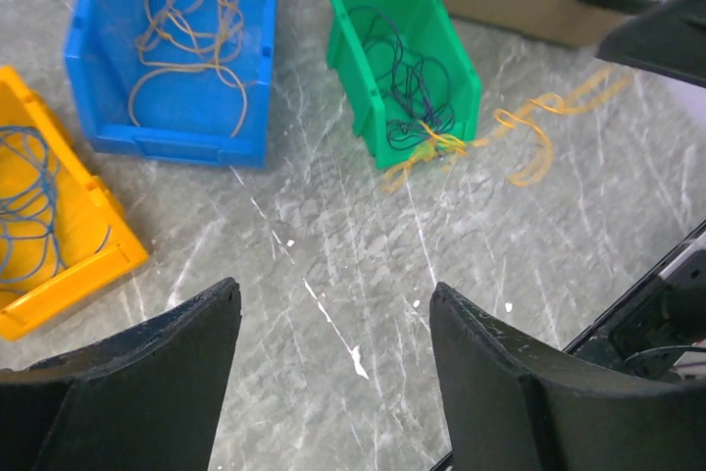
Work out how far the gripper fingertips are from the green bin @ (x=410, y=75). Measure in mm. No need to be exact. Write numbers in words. Four hundred nineteen millimetres
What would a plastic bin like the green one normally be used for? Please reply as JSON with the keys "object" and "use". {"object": "green plastic bin", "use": "storing and sorting small items"}
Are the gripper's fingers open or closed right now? They are open.
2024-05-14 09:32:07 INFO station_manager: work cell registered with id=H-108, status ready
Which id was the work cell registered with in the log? The work cell was registered with the id H-108.
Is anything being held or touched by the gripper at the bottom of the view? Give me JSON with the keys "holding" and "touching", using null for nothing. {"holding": null, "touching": null}
